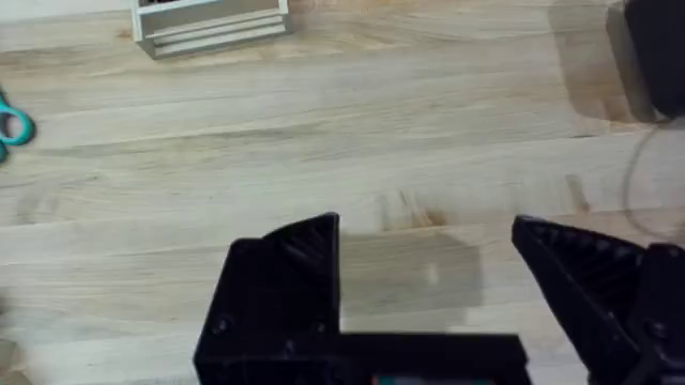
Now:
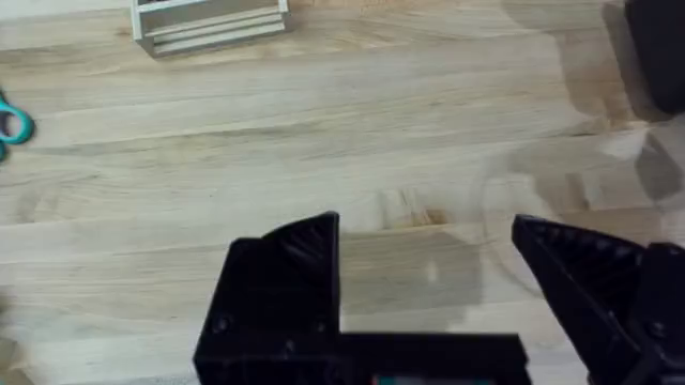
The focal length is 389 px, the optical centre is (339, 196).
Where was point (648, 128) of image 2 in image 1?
[647, 130]
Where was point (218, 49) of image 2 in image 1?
[219, 51]
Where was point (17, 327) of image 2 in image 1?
[17, 329]
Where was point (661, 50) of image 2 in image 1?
[661, 52]
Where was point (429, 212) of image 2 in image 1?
[430, 213]
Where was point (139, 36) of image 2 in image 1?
[140, 38]
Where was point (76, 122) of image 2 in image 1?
[77, 123]
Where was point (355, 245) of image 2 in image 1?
[356, 246]
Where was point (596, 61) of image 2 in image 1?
[596, 63]
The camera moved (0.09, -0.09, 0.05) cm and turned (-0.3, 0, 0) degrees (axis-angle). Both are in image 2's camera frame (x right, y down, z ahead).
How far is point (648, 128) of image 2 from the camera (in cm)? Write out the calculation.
Match in image 1: (647, 130)
Lens distortion: small
Corrected for the turn = (647, 130) rotated by (0.3, 0, 0) degrees = (647, 128)
Parallax in x = 647 - 648 = -1 px, too small to triangulate
Depth ≈ 46.5 cm
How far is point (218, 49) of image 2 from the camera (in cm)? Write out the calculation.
Match in image 1: (219, 51)
Lens distortion: small
Corrected for the turn = (219, 51) rotated by (0.3, 0, 0) degrees = (219, 49)
Parallax in x = 219 - 218 = 1 px, too small to triangulate
Depth ≈ 51.0 cm
